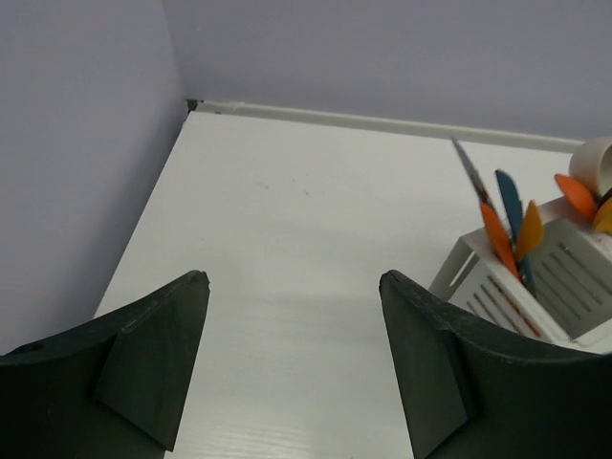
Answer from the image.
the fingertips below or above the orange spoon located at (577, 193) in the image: Below.
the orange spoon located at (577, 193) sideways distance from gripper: Right: 7.7 inches.
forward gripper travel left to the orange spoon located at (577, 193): 4.1 inches.
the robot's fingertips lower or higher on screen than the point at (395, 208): Lower.
